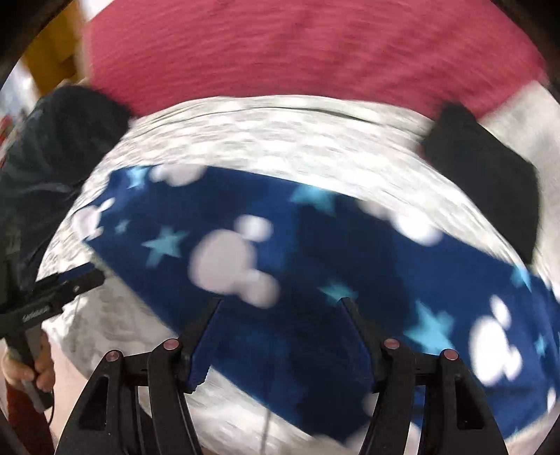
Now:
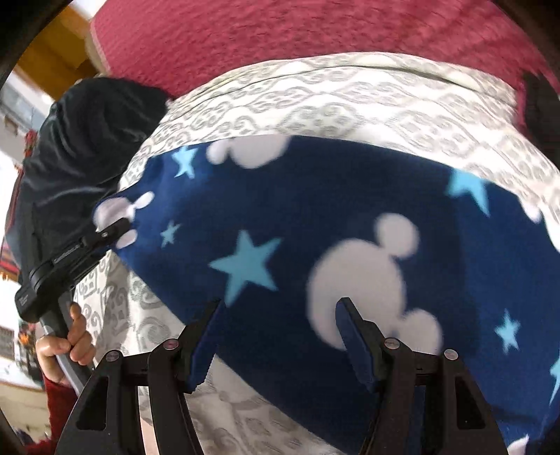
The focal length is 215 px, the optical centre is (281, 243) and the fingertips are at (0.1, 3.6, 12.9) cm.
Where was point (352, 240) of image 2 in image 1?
[221, 229]
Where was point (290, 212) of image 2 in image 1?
[197, 215]
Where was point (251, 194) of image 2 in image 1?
[176, 203]
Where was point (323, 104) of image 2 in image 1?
[242, 140]
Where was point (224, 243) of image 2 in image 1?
[153, 232]
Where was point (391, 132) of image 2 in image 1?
[282, 162]
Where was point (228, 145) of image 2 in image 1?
[164, 169]
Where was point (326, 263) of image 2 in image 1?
[204, 243]
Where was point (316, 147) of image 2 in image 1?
[220, 174]
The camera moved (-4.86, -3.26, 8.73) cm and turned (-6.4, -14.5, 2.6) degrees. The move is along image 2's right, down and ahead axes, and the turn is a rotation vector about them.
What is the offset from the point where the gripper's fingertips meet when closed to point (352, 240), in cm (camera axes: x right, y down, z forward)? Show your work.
Match in image 1: (221, 229)
Lens distortion: small
Corrected for the turn = (221, 229) rotated by (6.4, 14.5, -2.6) degrees = (275, 207)
Disparity in x = 275 − 352 = -77 px
Pixels from centre = 275 − 281 = -6 px
Depth = (focal length × move right − pixels from centre × move ahead) / disparity = (215 × (-4.86) − (-6) × 8.73) / (-77) = (-1044.9 − (-52.38)) / (-77) = -992.52 / (-77) = 12.9 cm
Right of the camera ≈ 4.4 cm
Down from the camera ≈ -0.2 cm
From the fingertips = (right, down, depth) − fingertips = (4.4, -0.2, 12.9) − (0.1, 3.6, 12.9) = (4.3, -3.8, 0.0) cm
Between the fingers? no
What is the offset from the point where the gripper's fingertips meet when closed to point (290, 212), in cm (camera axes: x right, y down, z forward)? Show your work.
Match in image 1: (197, 215)
Lens distortion: too large to triangulate
Depth ≈ 15.9 cm
Right of the camera = (x − centre x) × depth / focal length = (290 − 281) × 15.9 / 215 = 0.7 cm
Down from the camera = (y − centre y) × depth / focal length = (212 − 243) × 15.9 / 215 = -2.3 cm
From the fingertips = (right, down, depth) − fingertips = (0.7, -2.3, 15.9) − (0.1, 3.6, 12.9) = (0.6, -5.9, 3.0) cm
Between the fingers? no
